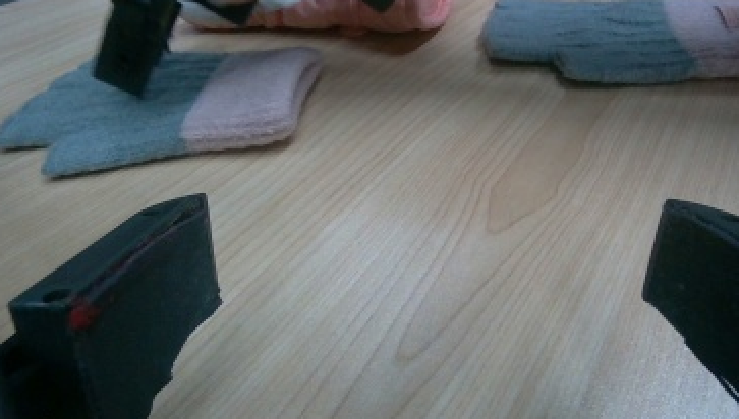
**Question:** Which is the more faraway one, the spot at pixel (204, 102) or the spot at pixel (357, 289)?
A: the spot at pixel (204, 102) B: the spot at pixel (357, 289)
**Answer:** A

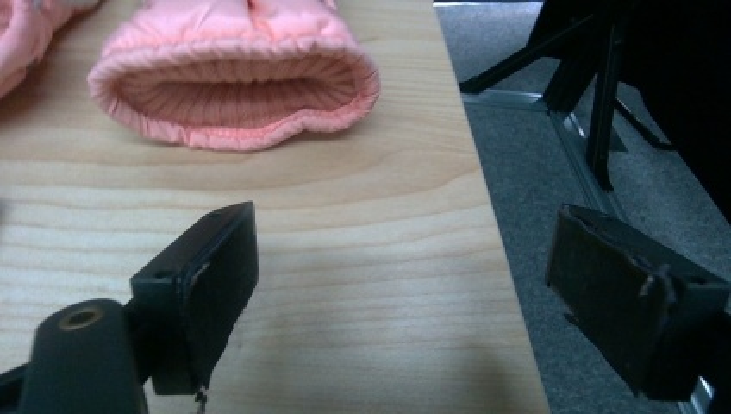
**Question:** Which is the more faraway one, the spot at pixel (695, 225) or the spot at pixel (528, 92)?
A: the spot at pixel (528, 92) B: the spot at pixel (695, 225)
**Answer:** A

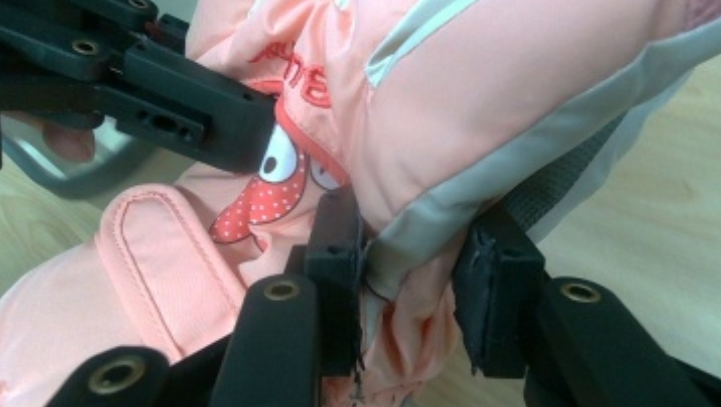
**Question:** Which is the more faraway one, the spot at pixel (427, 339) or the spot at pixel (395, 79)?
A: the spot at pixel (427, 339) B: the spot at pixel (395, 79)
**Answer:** A

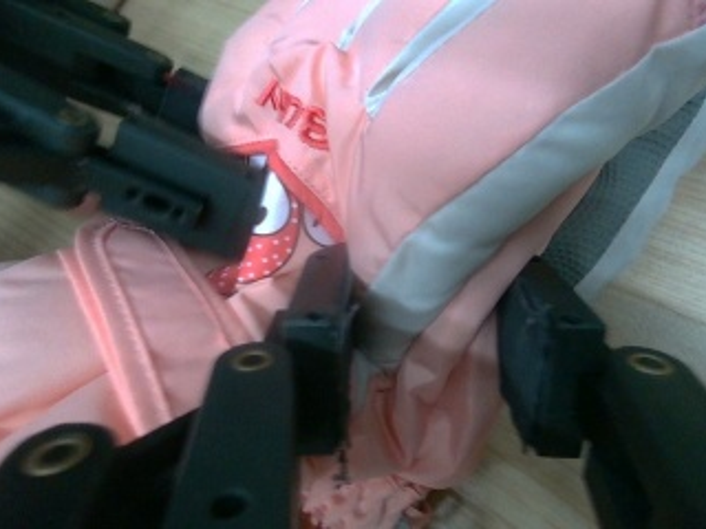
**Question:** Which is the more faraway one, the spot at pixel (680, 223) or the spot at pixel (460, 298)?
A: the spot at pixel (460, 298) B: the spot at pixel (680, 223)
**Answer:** B

